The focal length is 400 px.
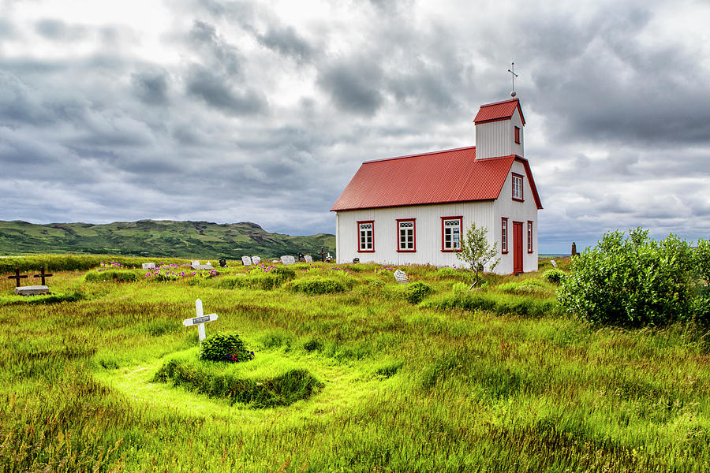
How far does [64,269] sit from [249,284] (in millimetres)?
16007

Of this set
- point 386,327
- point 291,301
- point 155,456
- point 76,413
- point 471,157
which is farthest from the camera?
point 471,157

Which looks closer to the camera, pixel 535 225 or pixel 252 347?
pixel 252 347

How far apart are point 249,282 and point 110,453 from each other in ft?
47.3

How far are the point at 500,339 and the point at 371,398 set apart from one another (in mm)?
4089

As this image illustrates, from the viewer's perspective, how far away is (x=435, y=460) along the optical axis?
374cm

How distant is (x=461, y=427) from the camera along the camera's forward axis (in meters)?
4.39

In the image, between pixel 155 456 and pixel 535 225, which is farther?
pixel 535 225

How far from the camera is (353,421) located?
4578 mm

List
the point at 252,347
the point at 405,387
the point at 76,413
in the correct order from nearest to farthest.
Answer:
the point at 76,413, the point at 405,387, the point at 252,347

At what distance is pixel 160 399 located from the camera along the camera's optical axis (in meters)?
5.59

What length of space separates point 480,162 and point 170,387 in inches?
979

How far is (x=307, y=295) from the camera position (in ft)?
49.5

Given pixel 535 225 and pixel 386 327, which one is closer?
pixel 386 327

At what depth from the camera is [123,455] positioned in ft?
11.9

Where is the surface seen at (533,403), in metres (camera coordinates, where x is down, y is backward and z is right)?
(2.13, -5.09, 2.28)

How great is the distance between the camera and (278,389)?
5.89m

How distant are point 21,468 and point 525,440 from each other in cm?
467

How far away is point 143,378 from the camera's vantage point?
6523mm

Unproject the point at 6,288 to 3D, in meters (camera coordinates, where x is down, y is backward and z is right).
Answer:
(2.24, -17.05, -14.90)

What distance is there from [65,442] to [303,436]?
231 cm

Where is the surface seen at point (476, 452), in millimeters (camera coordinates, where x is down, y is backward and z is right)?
(2072, -3828, 1171)

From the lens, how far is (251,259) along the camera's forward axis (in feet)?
102
